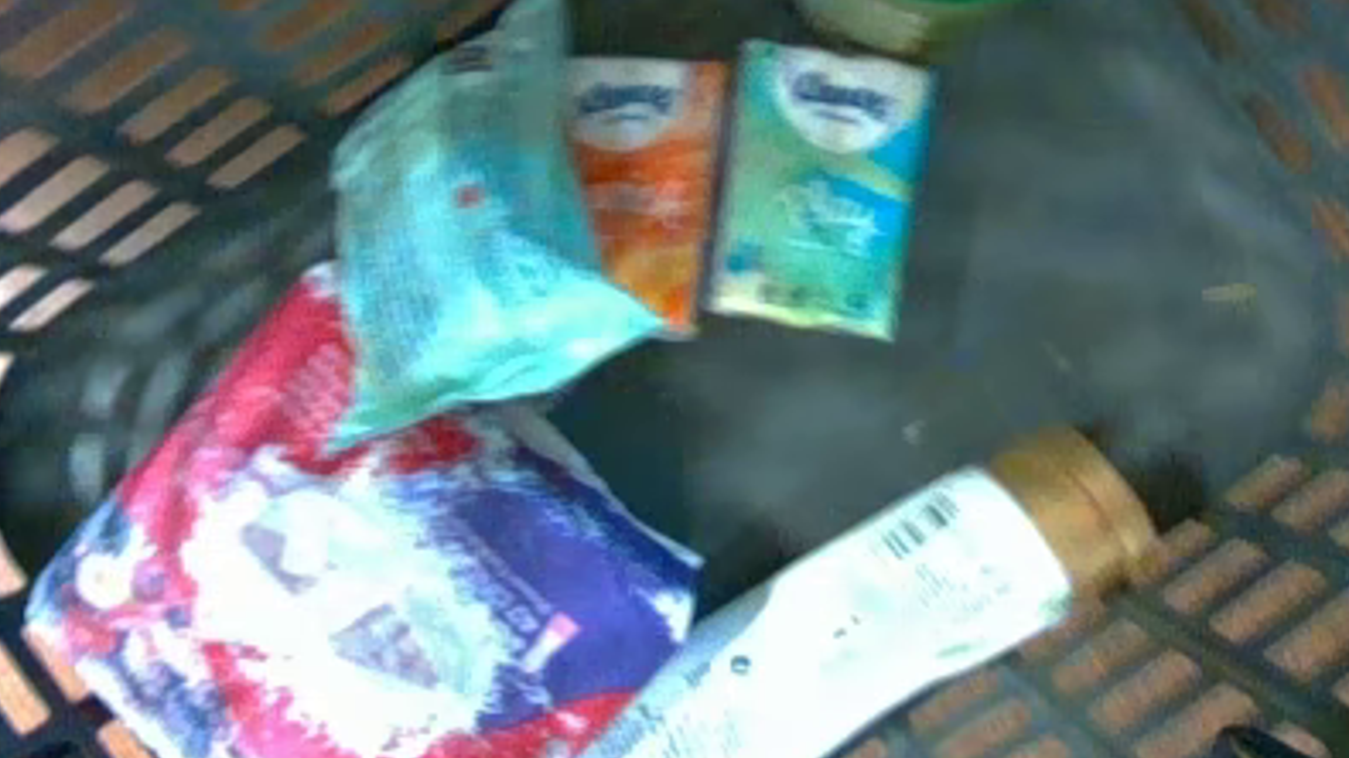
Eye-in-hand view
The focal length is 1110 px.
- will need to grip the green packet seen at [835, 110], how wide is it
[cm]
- 4.8 centimeters
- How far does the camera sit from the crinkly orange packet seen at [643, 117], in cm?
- 30.0 centimeters
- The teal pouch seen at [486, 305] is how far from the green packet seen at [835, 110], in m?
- 0.116 meters
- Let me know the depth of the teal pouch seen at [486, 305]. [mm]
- 238 millimeters
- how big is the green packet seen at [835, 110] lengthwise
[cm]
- 7.3 centimeters
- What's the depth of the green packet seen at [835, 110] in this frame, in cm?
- 29.4 centimeters
